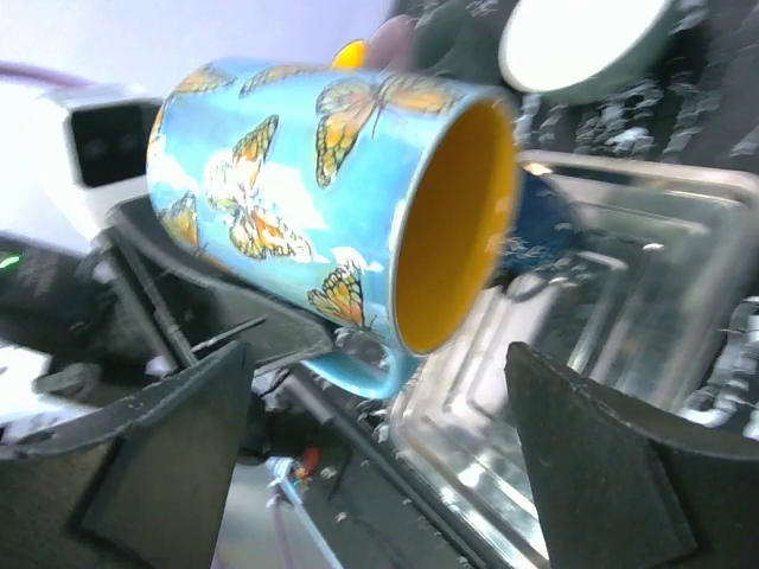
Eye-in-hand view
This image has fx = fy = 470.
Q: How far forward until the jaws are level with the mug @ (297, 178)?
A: It's 25 mm.
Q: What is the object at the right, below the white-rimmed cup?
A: A metallic-looking tray.
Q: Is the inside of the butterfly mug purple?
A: No, the inside of the butterfly mug is yellow-orange.
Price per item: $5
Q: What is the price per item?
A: The price per item is $5.
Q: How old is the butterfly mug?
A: I can't tell the mug's age from the photo.
